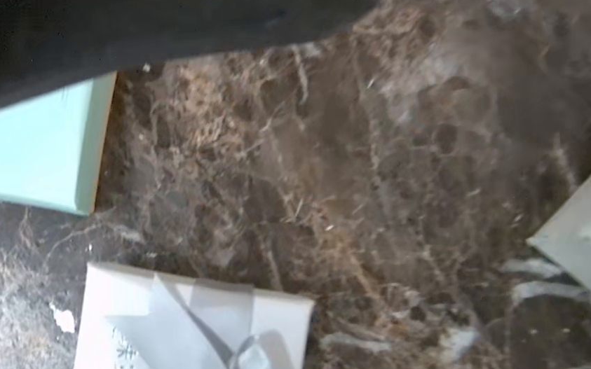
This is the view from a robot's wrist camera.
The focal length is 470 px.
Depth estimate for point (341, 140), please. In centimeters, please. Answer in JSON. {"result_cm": 19.9}
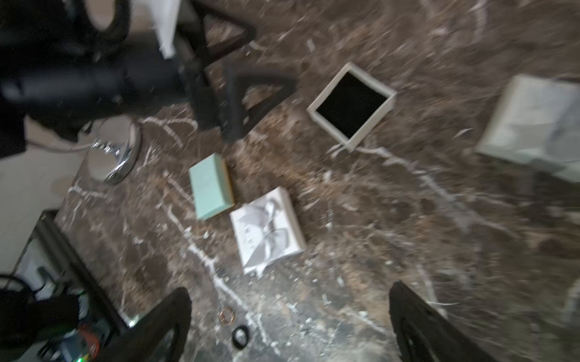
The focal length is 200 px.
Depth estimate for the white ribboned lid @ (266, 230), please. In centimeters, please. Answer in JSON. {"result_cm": 23.6}
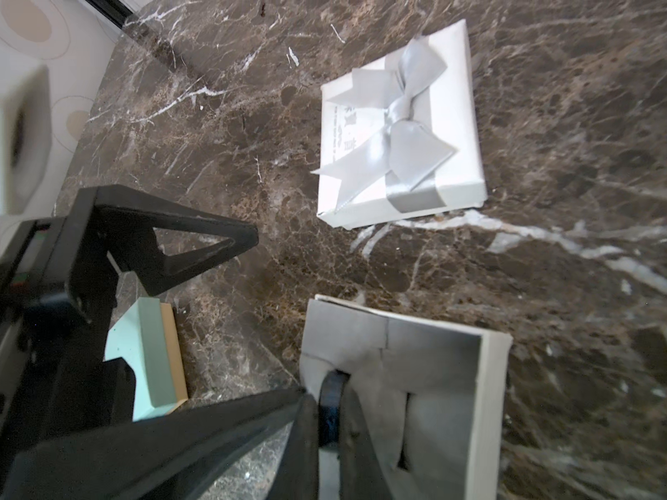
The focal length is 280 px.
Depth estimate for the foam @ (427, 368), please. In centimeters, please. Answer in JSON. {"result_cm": 9.6}
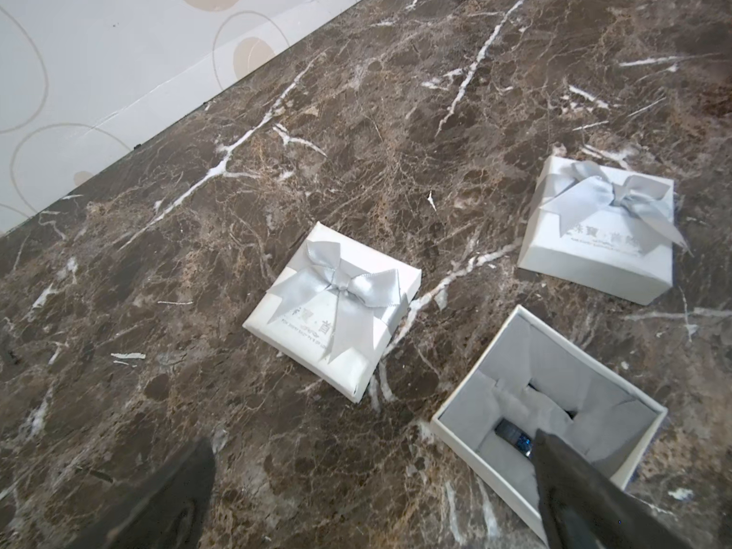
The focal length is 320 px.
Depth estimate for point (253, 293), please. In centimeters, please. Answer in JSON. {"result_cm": 22.9}
